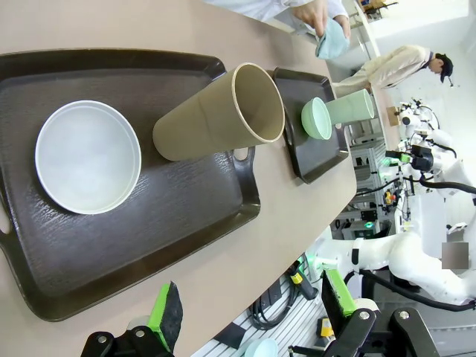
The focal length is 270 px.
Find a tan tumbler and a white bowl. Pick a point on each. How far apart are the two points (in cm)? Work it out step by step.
Tan tumbler: at (236, 113), depth: about 26.0 cm
White bowl: at (88, 149), depth: about 28.1 cm
Gap across the image: about 17.5 cm
Depth gap = 28.1 - 26.0 = 2.1 cm
Straight-line distance = sqrt(gap across the image^2 + depth gap^2) = sqrt(17.5^2 + 2.1^2) = 17.6 cm
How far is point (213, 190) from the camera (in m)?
0.477
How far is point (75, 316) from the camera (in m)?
0.252
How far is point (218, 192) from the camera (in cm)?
48.7
